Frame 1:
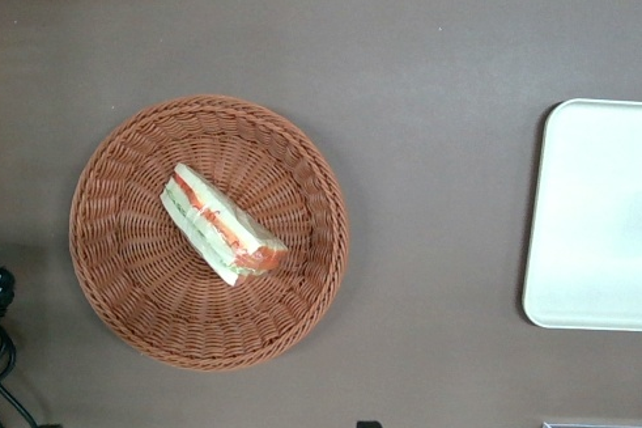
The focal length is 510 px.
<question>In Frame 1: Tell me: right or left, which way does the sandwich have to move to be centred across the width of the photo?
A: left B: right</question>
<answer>B</answer>
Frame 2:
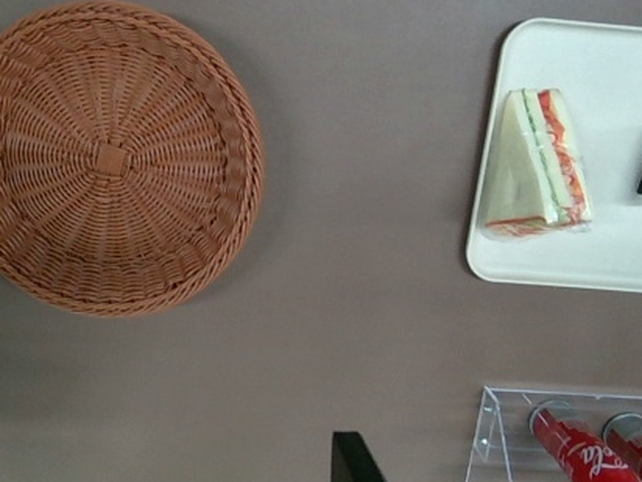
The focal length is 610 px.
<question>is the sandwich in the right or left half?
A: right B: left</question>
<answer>A</answer>
